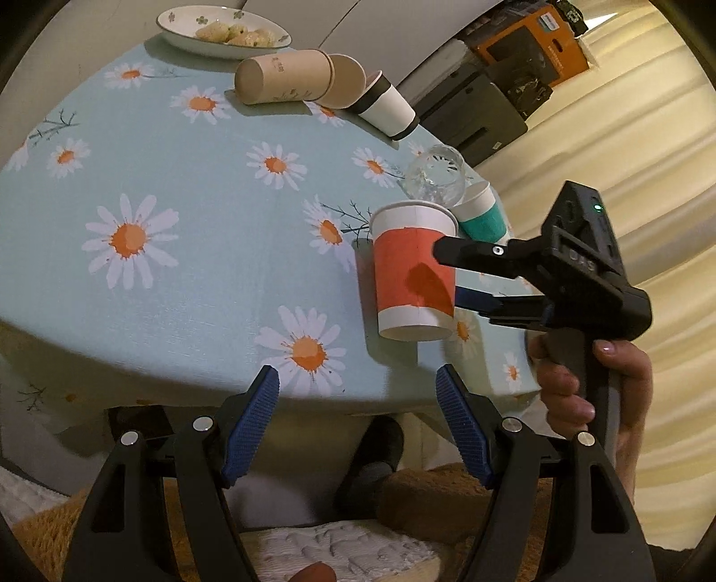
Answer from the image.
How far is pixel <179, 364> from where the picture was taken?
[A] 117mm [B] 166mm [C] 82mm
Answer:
A
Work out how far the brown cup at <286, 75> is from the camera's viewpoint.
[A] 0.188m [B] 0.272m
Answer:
A
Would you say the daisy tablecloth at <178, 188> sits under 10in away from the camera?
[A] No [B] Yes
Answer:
B
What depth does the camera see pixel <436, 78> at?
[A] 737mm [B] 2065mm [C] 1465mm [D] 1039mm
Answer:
D
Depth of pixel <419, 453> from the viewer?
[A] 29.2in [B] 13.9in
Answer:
A
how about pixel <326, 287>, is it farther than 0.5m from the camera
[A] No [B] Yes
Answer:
A
